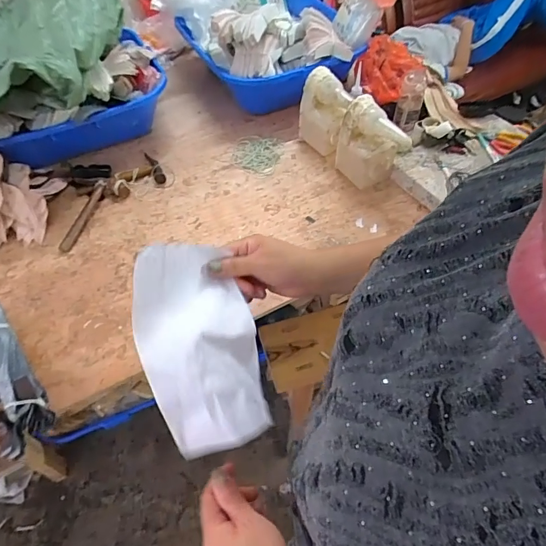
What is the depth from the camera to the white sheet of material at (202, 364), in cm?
41.6
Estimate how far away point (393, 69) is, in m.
1.255
